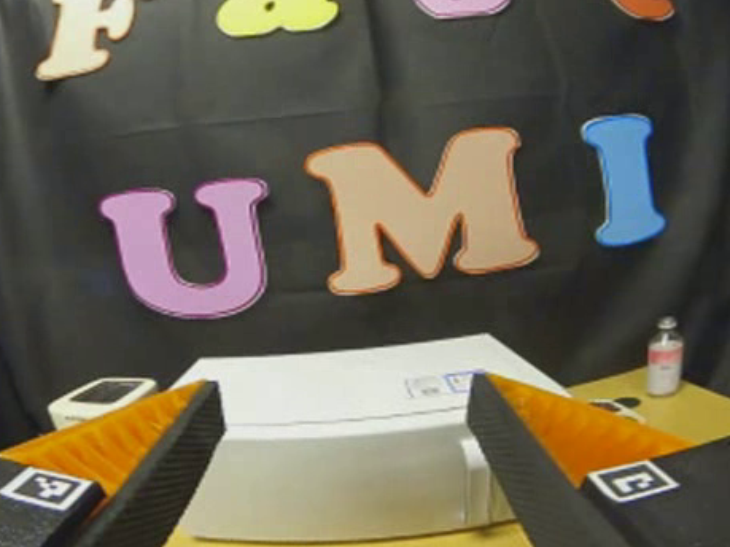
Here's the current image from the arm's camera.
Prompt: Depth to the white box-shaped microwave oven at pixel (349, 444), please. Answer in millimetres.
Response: Maybe 430 millimetres.

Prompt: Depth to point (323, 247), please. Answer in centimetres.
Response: Approximately 81.6 centimetres.

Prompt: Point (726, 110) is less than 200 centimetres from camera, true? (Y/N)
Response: Y.

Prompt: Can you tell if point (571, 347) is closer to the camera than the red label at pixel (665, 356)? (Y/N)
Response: N.

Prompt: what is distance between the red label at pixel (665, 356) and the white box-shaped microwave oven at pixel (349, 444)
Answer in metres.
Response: About 0.556 metres apart.

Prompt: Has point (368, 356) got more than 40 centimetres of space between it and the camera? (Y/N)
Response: Y.

